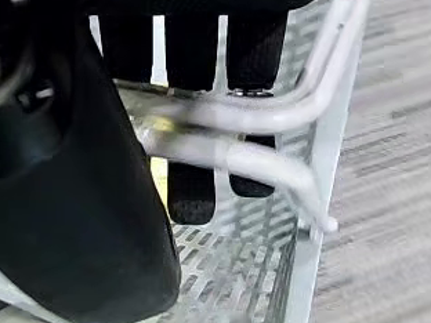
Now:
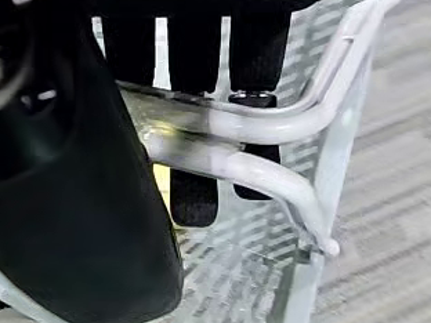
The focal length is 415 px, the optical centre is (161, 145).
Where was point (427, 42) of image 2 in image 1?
[373, 69]
